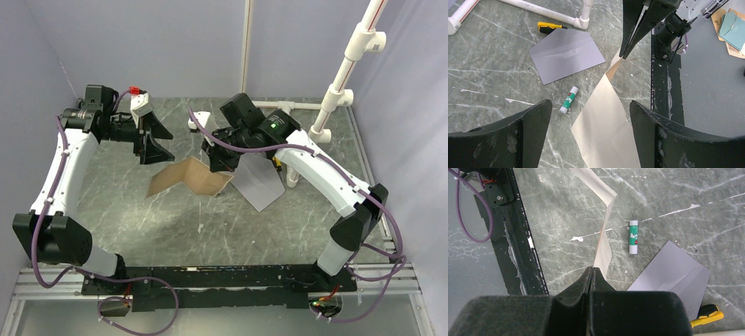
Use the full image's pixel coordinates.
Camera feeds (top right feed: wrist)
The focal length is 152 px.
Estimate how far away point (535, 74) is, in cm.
45.8
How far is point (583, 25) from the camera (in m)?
0.535
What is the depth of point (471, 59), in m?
0.436
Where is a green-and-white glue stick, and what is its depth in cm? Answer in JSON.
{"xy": [569, 99], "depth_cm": 42.9}
